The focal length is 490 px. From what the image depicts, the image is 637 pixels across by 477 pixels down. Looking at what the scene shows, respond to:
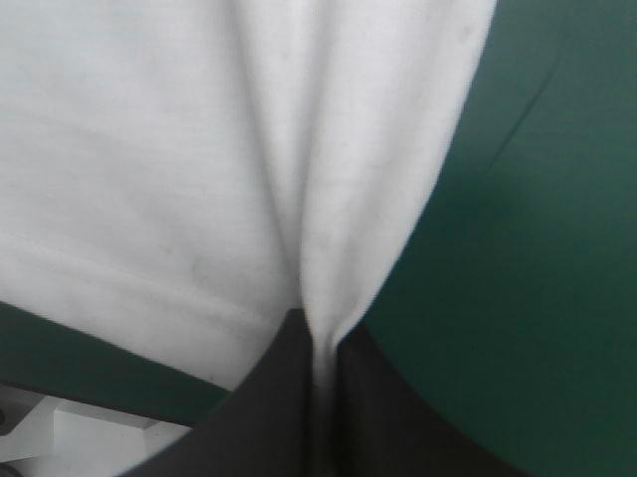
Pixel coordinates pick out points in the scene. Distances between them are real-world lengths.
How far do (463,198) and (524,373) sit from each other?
0.063 metres

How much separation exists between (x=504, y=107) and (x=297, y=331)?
0.266 ft

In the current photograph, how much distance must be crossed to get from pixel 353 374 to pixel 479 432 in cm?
10.3

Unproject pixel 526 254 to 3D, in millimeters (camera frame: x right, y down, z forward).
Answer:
(62, 12, 147)

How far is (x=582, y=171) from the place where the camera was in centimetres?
13.6

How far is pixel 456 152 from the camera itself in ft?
0.454

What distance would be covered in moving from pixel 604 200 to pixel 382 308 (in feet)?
0.231

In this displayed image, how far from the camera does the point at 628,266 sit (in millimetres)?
144

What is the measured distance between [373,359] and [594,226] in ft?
0.283

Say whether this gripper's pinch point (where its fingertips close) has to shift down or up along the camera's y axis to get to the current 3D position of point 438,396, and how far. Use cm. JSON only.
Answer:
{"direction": "down", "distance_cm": 2.8}

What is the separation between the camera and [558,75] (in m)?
0.128

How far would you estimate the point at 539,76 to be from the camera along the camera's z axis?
5.05 inches

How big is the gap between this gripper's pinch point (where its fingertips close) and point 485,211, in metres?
0.061

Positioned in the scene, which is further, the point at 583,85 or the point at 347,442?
the point at 583,85

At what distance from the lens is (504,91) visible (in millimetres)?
131

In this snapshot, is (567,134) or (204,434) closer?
(204,434)

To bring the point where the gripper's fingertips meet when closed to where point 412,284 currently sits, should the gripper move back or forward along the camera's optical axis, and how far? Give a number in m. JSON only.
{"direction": "forward", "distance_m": 0.031}

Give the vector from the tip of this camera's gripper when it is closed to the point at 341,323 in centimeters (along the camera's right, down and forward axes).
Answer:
(0.4, -0.8, -1.3)

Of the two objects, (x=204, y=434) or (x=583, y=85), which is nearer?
(x=204, y=434)

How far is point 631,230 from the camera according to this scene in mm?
140

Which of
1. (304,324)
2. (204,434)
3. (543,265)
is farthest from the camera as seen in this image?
(543,265)

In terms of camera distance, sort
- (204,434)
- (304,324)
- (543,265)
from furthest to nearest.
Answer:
(543,265) > (304,324) > (204,434)

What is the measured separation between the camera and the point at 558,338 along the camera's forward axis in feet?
0.505

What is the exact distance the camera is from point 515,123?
5.24 inches

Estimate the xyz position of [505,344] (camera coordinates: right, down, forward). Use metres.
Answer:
(0.059, 0.041, 0.156)

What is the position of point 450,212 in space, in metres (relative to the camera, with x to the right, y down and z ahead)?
(0.039, -0.001, 0.144)
